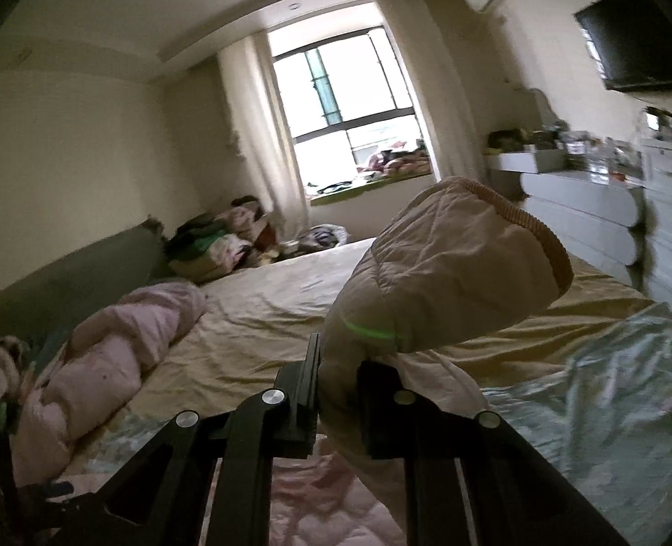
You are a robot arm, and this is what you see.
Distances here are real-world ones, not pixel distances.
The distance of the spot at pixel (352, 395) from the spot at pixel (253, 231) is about 2.21 m.
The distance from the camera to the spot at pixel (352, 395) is 0.09 m.
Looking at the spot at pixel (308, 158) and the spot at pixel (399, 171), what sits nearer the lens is the spot at pixel (399, 171).
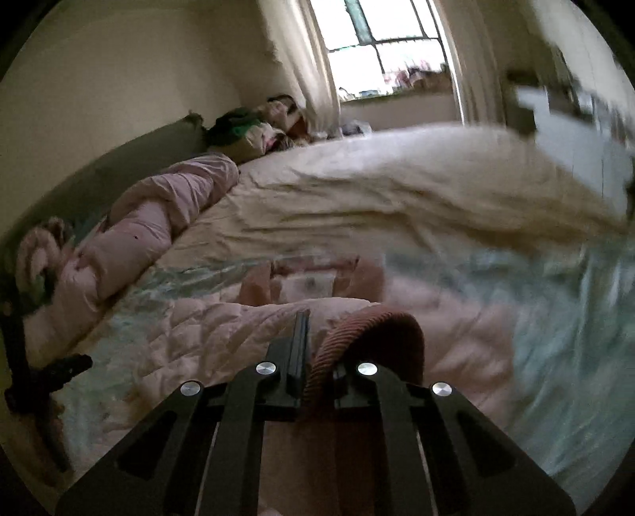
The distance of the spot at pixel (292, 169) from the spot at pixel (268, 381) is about 1.13 m.
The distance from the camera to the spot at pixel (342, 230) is 0.54 m.
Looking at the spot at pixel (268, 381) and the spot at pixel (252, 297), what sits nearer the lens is the spot at pixel (268, 381).
